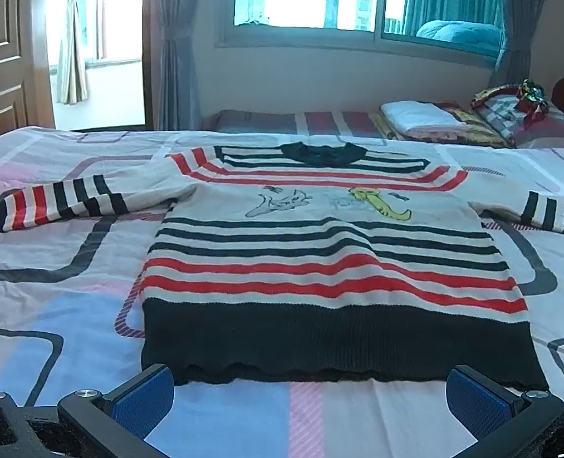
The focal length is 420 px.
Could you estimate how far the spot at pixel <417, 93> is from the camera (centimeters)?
222.8cm
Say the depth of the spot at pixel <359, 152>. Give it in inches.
30.1in
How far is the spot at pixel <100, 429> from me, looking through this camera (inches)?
3.1in
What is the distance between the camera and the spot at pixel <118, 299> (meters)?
0.387m
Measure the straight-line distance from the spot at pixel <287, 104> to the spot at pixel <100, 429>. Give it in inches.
89.9in
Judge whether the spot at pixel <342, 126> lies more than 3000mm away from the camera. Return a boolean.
false
